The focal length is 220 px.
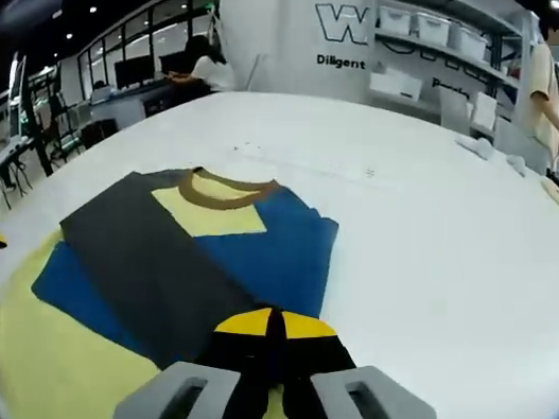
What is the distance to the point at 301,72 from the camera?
2.17 m

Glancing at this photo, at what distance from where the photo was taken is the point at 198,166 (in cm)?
33.3

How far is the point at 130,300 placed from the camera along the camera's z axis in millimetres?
143

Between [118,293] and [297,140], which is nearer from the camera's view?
[118,293]

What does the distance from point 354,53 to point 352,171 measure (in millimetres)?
2310

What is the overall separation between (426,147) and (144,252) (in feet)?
1.91

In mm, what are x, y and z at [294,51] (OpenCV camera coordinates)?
(179, -1753, 2040)

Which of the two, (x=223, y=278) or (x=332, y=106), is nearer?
(x=223, y=278)

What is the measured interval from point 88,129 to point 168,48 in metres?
2.19

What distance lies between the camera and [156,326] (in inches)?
5.16

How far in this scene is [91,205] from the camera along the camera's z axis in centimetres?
23.0

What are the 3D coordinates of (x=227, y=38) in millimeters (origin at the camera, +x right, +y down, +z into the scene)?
(-539, -1829, 1840)

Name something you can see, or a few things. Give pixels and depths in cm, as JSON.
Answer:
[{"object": "grey sleeve", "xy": [154, 261], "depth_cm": 17.8}]

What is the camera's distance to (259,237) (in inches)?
8.19

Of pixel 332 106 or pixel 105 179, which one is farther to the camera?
pixel 332 106

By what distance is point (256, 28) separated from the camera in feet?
5.67

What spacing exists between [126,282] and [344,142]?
420 millimetres

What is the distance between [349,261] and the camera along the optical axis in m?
0.19
